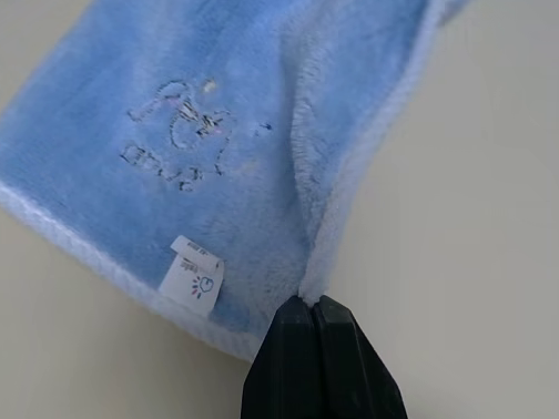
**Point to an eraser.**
Not in frame.

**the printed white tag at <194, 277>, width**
0.8 inches.

